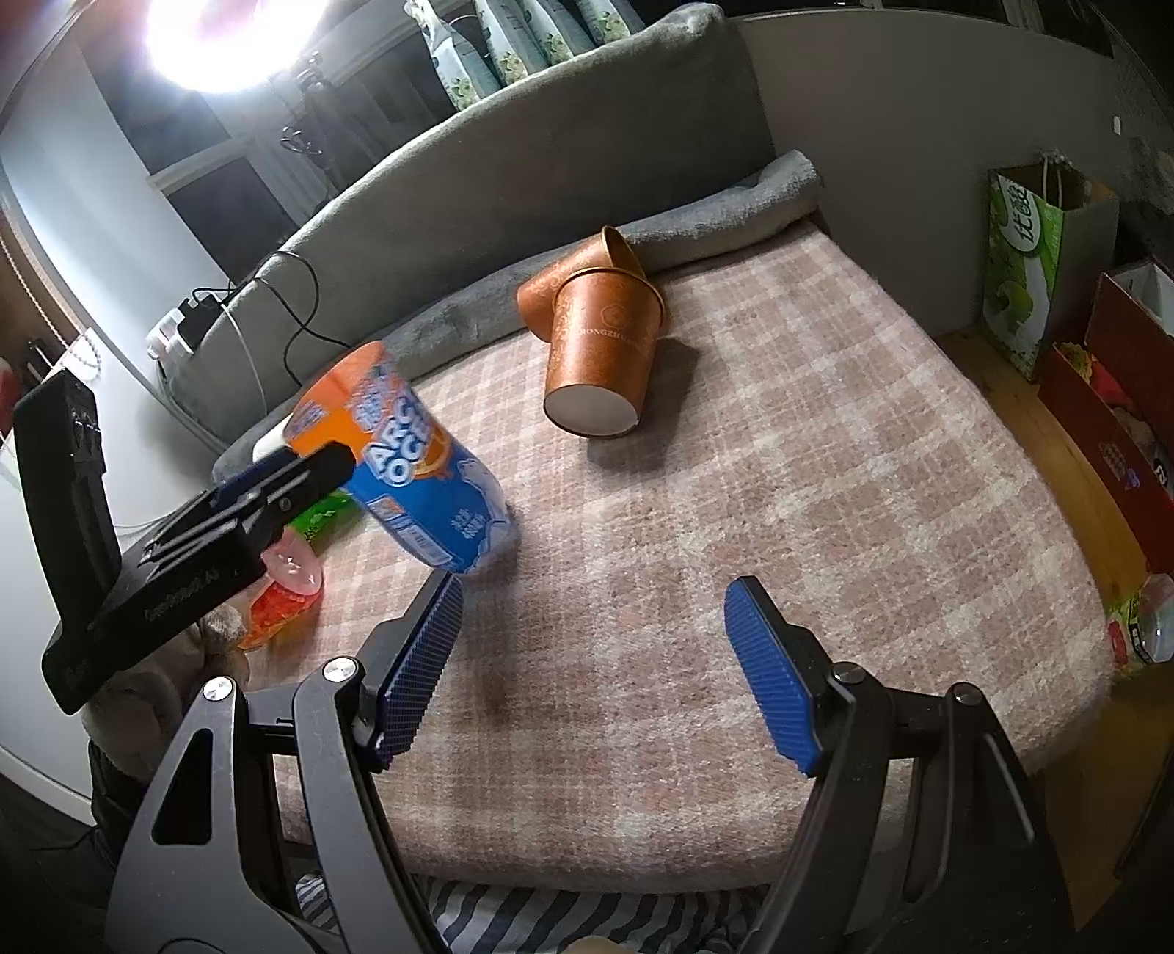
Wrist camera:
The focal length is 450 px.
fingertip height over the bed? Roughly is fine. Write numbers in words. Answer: Seven centimetres.
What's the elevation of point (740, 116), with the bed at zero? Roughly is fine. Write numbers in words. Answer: Ten centimetres.
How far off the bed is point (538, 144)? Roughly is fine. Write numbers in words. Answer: Fourteen centimetres.
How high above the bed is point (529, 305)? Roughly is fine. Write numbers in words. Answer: Five centimetres.
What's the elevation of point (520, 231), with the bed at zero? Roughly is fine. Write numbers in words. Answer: Seven centimetres.
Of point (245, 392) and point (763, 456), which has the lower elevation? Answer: Point (763, 456).
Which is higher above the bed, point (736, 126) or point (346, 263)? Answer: Point (346, 263).
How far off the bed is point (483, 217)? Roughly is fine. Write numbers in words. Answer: Ten centimetres.
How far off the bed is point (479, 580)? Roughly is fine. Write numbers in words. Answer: Zero centimetres.
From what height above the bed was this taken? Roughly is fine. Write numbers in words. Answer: Eighteen centimetres.
